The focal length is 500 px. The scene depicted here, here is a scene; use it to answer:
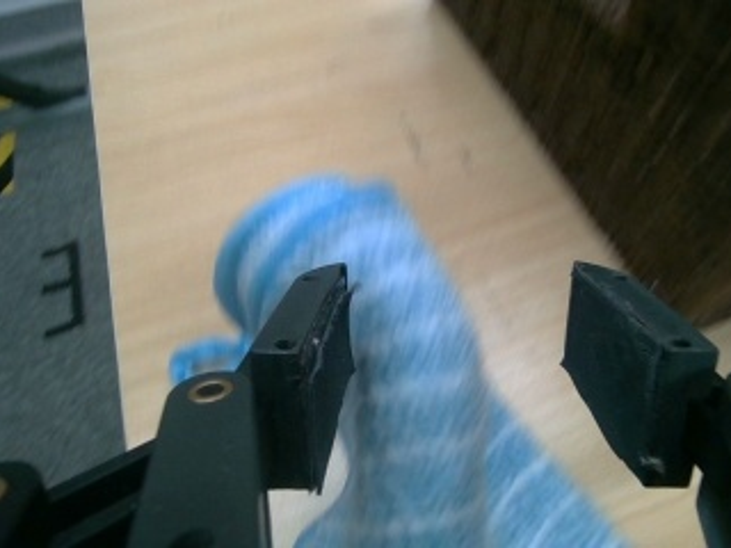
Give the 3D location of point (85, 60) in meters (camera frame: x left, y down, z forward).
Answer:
(0.686, -0.528, 1.284)

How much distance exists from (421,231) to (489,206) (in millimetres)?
34

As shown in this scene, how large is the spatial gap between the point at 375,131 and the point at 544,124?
0.083 meters

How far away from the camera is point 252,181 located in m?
0.243

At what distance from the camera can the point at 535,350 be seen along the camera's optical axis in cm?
18.5

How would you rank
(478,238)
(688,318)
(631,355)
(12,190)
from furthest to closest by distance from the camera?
(12,190) > (478,238) > (688,318) > (631,355)

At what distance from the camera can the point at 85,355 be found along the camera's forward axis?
90.4 cm

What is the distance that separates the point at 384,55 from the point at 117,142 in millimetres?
150

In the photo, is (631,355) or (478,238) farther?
(478,238)

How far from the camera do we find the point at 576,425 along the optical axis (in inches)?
6.67

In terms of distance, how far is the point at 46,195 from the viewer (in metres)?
1.102

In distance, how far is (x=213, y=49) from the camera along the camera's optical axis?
0.298m

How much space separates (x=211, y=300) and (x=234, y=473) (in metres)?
0.164

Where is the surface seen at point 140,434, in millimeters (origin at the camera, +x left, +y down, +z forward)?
(81, 58, 186)

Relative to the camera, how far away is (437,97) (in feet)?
0.855

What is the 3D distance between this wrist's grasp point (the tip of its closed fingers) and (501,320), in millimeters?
88

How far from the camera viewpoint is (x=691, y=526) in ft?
0.492

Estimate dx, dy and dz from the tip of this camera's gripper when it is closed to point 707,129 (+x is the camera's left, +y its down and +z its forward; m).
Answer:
(-0.086, -0.053, 0.031)

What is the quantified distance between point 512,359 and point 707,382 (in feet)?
0.391

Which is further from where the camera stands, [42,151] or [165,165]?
[42,151]

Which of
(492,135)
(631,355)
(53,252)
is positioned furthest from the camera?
(53,252)

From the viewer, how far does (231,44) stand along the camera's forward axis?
29.9 centimetres

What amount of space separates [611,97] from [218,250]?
0.173 meters

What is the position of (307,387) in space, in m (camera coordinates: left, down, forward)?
(0.008, 0.016, 0.072)

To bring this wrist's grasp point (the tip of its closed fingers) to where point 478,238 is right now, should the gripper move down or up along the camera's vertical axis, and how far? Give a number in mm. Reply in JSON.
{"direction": "up", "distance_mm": 23}

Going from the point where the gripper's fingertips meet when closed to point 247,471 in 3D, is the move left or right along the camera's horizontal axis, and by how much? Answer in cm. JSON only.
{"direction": "left", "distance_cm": 3.2}
